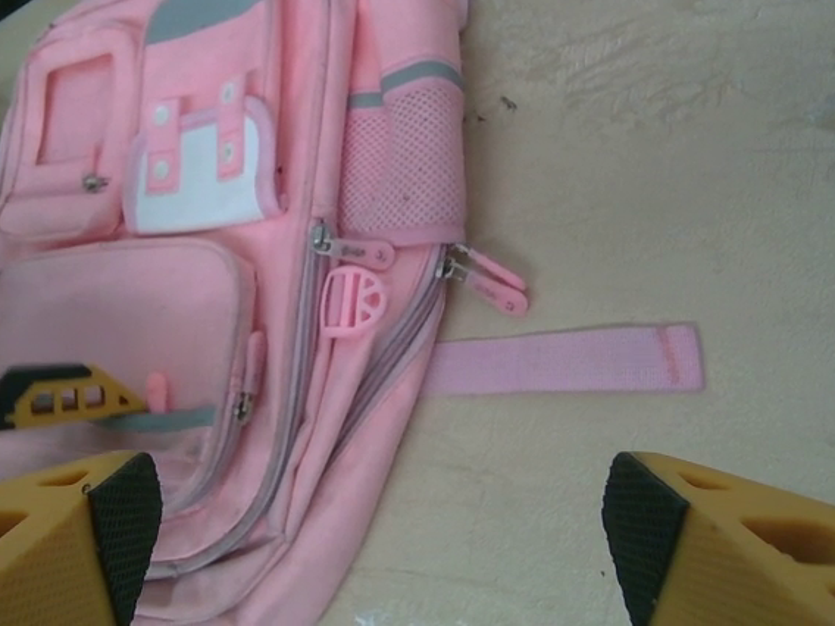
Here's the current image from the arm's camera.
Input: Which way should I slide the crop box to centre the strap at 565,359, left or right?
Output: right
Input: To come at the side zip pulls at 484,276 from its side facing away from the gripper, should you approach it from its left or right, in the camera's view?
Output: right
